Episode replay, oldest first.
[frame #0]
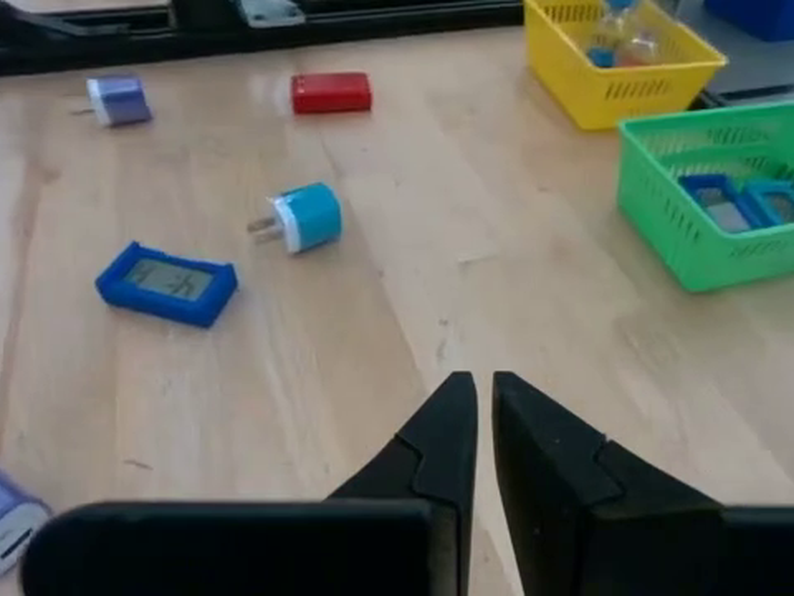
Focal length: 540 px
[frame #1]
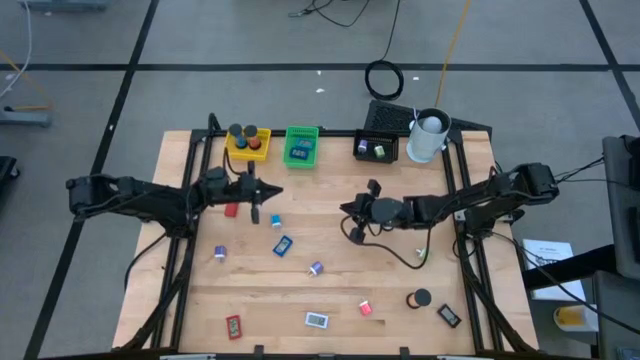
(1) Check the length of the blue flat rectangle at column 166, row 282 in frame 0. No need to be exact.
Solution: I'd guess 67 millimetres.
